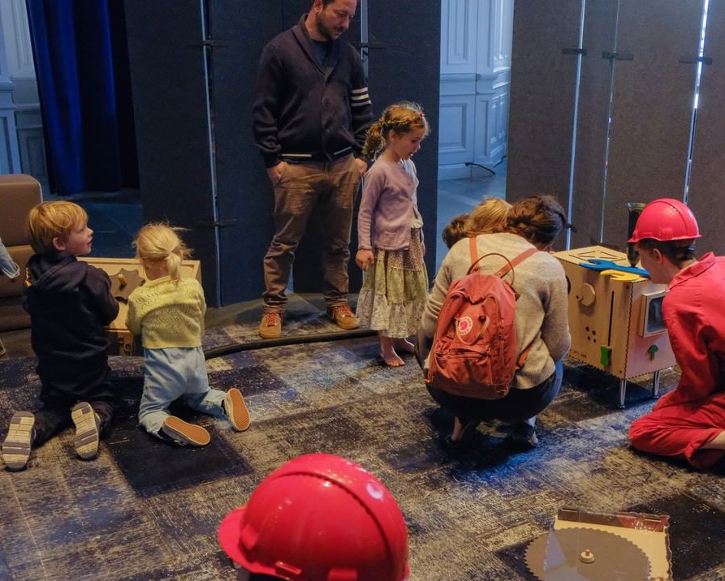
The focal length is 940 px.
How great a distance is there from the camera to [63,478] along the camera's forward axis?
3115 millimetres

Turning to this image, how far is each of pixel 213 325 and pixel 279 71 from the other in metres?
1.28

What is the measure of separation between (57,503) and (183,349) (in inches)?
28.4

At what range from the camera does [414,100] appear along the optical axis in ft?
16.2

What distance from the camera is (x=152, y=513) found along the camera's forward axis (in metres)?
2.89

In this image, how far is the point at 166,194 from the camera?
481cm

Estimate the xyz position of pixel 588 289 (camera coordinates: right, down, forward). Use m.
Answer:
(0.88, 0.00, 3.66)

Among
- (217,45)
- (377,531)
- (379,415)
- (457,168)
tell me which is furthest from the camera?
(457,168)

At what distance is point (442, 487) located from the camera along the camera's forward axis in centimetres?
304

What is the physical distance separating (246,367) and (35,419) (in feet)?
3.33

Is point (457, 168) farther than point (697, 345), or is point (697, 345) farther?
point (457, 168)

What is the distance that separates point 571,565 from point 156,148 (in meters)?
3.42

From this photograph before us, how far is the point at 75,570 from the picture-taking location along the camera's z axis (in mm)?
2595

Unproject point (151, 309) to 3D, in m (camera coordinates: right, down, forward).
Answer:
(-0.74, 0.07, 3.30)

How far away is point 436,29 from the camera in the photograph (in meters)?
4.86

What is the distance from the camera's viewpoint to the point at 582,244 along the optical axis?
4.94m

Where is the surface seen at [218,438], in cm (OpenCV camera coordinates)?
(-52, 53, 340)

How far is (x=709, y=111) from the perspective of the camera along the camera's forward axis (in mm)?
4345

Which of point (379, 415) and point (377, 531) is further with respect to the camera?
point (379, 415)

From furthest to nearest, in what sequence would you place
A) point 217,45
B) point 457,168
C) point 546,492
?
point 457,168 > point 217,45 > point 546,492

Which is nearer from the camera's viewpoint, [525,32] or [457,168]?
[525,32]

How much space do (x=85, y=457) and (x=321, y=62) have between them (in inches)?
80.1

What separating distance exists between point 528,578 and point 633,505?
21.6 inches
